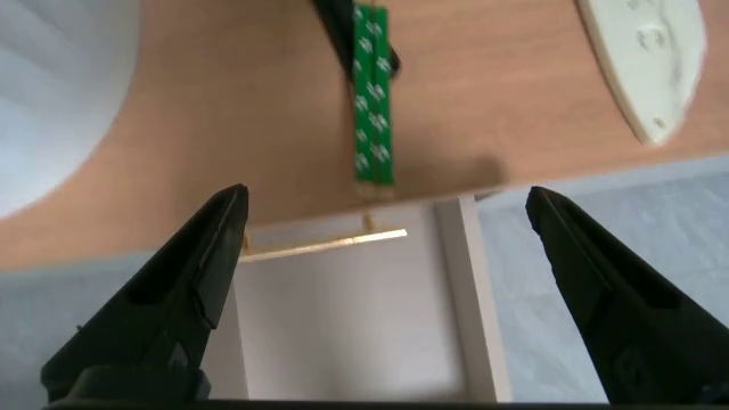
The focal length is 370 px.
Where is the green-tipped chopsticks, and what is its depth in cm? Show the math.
Location: (373, 97)
Edge pixels: (354, 94), (390, 94)
Size in the image = 390 - 354 = 36 px
Real size ≈ 1.5 cm
Distance = focal length × real size / size in the image = 370 × 1.5 / 36 = 15.4 cm
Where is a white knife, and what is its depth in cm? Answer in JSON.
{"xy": [644, 51], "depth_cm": 15.8}
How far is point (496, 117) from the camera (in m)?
0.15
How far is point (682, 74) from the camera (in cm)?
15.8
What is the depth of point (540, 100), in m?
0.15
